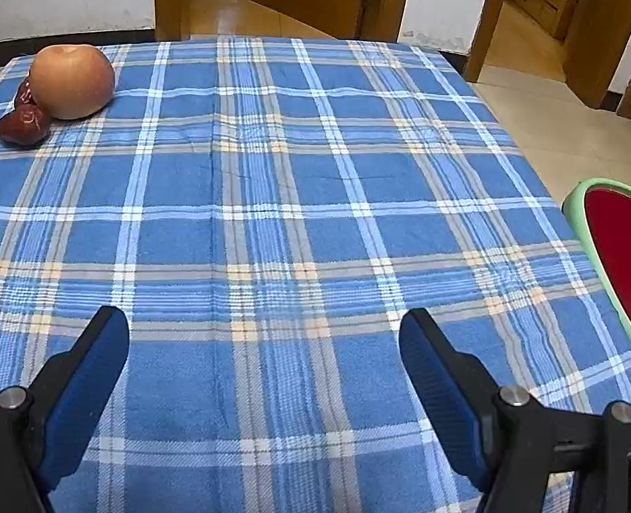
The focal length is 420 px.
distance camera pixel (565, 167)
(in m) 1.400 m.
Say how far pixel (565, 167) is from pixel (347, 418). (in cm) 160.5 cm.
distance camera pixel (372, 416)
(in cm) 19.4 cm.
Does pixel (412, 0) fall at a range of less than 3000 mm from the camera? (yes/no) Yes.
